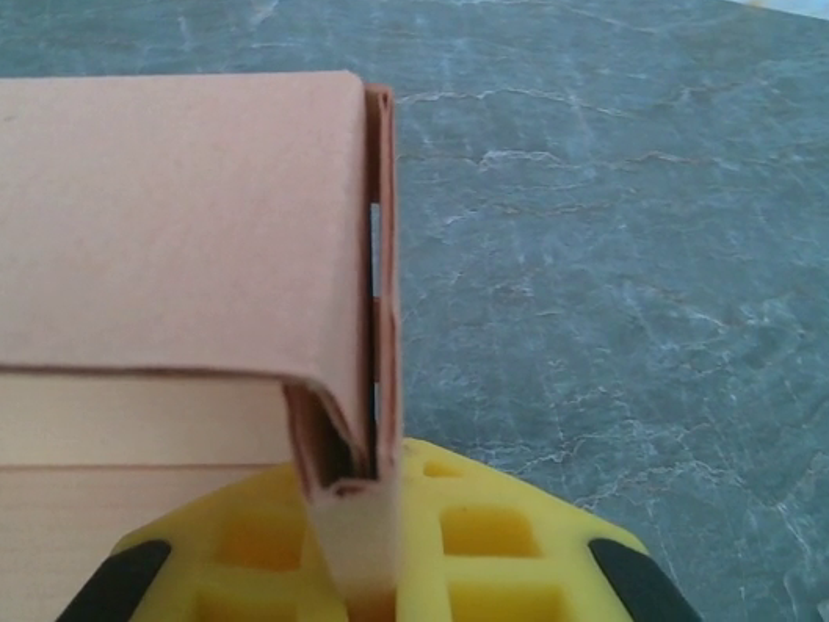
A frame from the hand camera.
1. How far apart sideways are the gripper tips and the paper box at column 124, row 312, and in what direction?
21 mm left, roughly.
